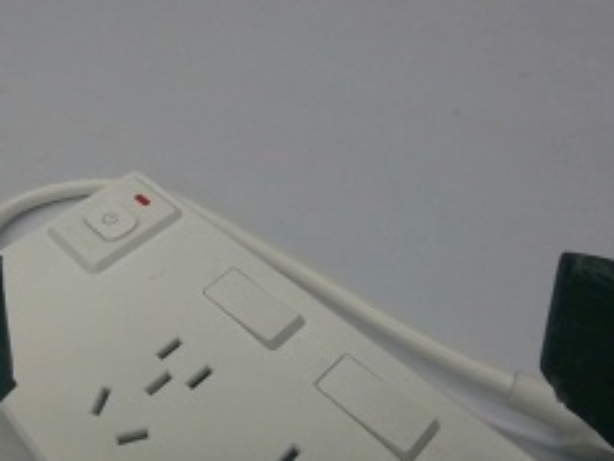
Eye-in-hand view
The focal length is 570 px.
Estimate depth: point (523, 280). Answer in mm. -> 218 millimetres
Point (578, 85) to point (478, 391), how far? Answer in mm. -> 193 millimetres
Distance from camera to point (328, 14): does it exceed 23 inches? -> No
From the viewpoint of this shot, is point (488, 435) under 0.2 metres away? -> Yes
